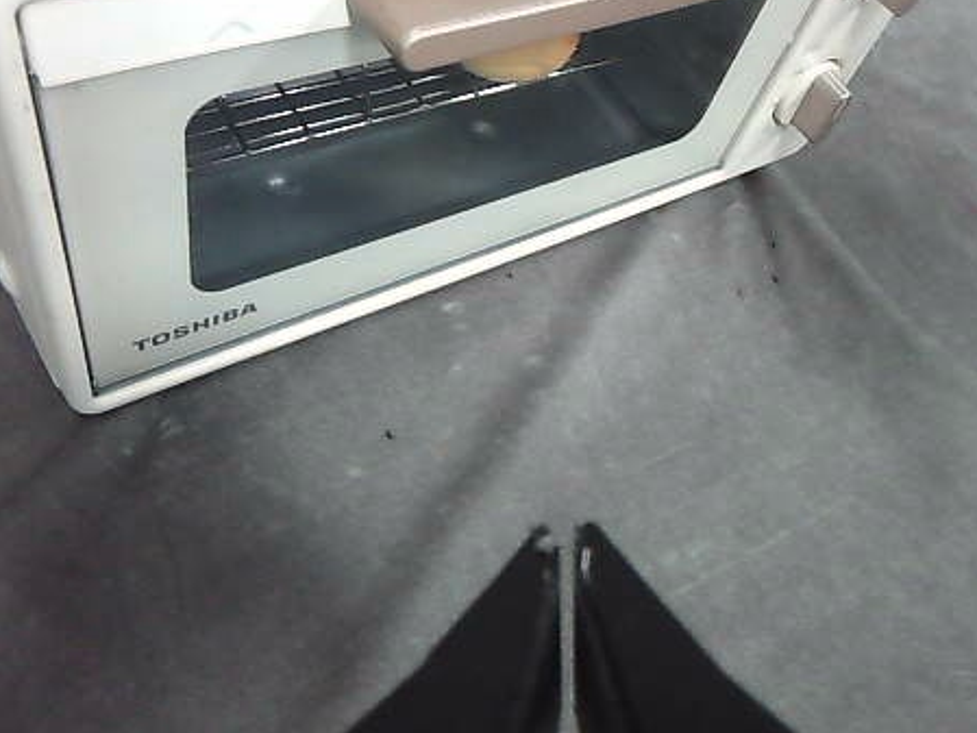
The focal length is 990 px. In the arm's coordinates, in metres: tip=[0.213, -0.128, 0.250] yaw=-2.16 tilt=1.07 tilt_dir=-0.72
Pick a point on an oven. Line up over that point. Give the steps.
Oven: at (116, 233)
Going straight down, the gripper lands: below the picture
Gap right in the picture ≈ -0.105 m
Gap up in the picture ≈ 0.130 m
Picture right, in the arm's axes = (cos(yaw), sin(yaw)) = (cos(-2.16), sin(-2.16)) = (-0.556, -0.831)
Picture up, in the arm's axes = (-sin(yaw), cos(yaw)) = (0.831, -0.556)
Move = gap right × picture right + gap up × picture up = -0.105 × (-0.556, -0.831) + 0.130 × (0.831, -0.556) = (0.166, 0.015) m
New position = tip + move = (0.213, -0.128) + (0.166, 0.015) = (0.379, -0.113) m
Distance to move = √(0.166² + 0.015²) = 0.167 m
Lined up to begin with (within 0.02 m)? 0.167 ≥ 0.02, so no
